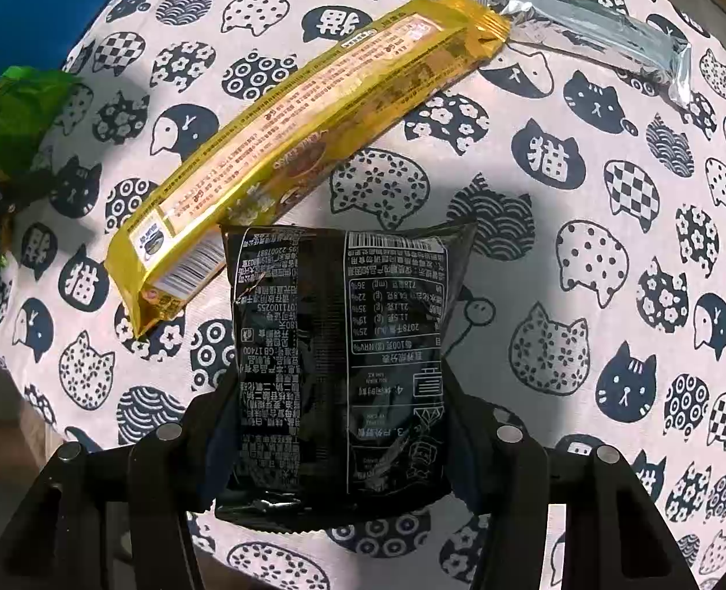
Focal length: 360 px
Straight-line distance, the silver wrapper at (595, 35) to the spot at (589, 340) in millimeters? Roughly is fine. -> 154
Pick the farther one: the black snack pouch at (342, 363) or the silver wrapper at (595, 35). -> silver wrapper
The long yellow packet at (307, 132) — depth in millimeters? Roughly is fine. -> 116
please estimate depth for the spot at (135, 197)
(Unit: millimeters) Roughly is fine. -> 150
Is the spot at (397, 43) more than 200 mm from where the picture was taken? -> No
Verify: the spot at (107, 458) has smaller depth from the camera than the spot at (589, 340). -> Yes
